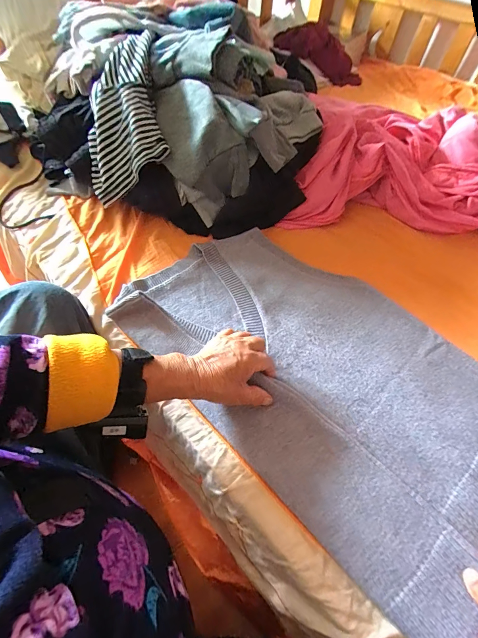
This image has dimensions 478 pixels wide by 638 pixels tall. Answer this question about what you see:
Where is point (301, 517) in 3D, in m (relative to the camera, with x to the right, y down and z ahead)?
(0.070, 0.221, 0.349)

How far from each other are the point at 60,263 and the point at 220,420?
39.3 centimetres

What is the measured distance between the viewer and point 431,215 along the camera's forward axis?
0.63 meters

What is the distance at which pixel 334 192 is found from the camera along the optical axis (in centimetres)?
61.2

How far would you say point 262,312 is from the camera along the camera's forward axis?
497 mm

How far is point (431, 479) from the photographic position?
0.37m

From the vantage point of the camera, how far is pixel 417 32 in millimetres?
1168

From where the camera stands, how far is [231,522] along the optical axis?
0.40 meters

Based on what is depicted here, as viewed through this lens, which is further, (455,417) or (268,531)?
(455,417)

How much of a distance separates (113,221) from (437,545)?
0.67 meters

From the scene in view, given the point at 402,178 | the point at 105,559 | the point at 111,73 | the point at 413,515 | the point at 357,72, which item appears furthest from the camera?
the point at 357,72

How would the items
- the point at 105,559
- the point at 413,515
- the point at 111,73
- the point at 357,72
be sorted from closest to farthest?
the point at 105,559 → the point at 413,515 → the point at 111,73 → the point at 357,72

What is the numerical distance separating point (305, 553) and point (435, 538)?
5.37 inches

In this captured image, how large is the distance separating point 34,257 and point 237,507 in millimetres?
524

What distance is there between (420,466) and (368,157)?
0.55 m

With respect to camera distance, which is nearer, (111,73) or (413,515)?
(413,515)

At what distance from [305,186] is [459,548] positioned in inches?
22.95

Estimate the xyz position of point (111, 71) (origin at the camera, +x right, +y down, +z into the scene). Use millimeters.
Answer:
(-219, -425, 540)

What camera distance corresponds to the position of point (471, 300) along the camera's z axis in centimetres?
55.2

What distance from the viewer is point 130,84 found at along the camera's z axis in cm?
51.4

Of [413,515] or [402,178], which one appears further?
[402,178]

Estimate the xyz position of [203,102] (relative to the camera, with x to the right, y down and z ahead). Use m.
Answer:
(-0.060, -0.363, 0.528)

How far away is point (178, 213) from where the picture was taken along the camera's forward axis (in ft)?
1.96
